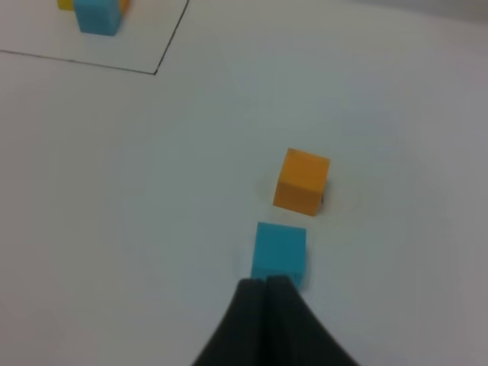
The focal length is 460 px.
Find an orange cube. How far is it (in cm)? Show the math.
Position in the image: (302, 179)
Opposite edges: (294, 210), (309, 154)
Size in pixels = √((309 − 294)² + (210 − 154)²) = 58 px
True size ≈ 5.3 cm
Distance from the camera = focal length × true size / size in pixels = 460 × 5.3 / 58 = 42.0 cm
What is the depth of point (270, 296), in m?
0.104
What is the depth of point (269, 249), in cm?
35.8
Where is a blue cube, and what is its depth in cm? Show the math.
Position in the image: (280, 251)
Opposite edges: (254, 251), (305, 258)
Size in pixels = √((305 − 254)² + (258 − 251)²) = 51 px
True size ≈ 3.9 cm
Distance from the camera = focal length × true size / size in pixels = 460 × 3.9 / 51 = 35.2 cm
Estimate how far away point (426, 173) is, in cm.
46.8
